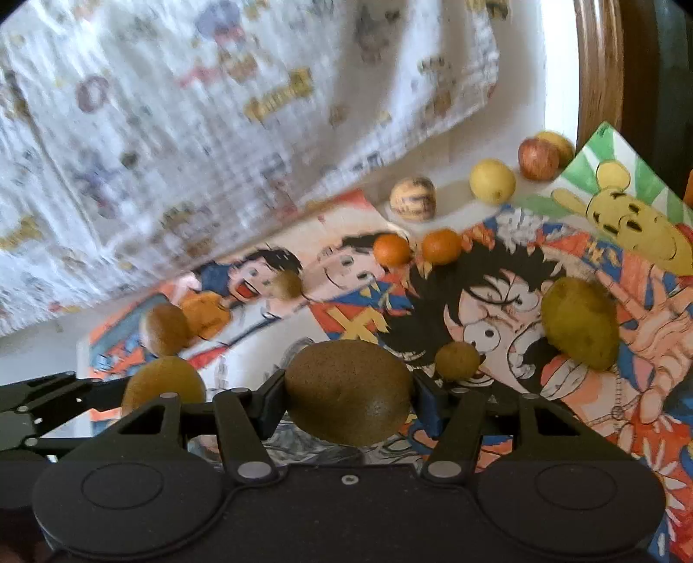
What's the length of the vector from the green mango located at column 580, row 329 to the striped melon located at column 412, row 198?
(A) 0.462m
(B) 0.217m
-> (B) 0.217m
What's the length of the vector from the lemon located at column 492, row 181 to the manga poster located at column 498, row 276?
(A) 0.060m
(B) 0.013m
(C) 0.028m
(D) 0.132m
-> (D) 0.132m
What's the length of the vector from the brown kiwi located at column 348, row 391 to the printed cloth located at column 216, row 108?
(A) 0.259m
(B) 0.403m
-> (A) 0.259m
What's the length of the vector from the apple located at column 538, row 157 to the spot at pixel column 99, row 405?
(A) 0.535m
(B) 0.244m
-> (A) 0.535m
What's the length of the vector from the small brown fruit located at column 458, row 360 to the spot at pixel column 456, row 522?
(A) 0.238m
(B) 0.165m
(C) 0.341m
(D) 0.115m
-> (B) 0.165m
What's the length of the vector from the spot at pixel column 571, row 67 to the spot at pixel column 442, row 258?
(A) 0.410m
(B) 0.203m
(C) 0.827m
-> (A) 0.410m
